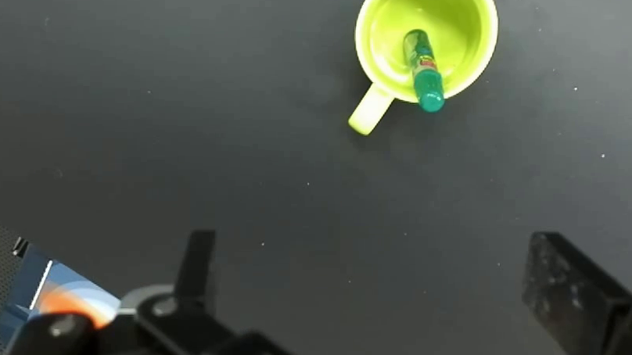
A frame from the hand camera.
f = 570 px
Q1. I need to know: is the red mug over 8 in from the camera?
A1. no red mug in this image

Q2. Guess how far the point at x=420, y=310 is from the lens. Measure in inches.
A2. about 20.2 in

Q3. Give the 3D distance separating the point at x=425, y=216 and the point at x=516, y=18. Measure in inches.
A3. about 6.7 in

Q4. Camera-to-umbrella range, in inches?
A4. umbrella not found

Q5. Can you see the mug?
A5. yes

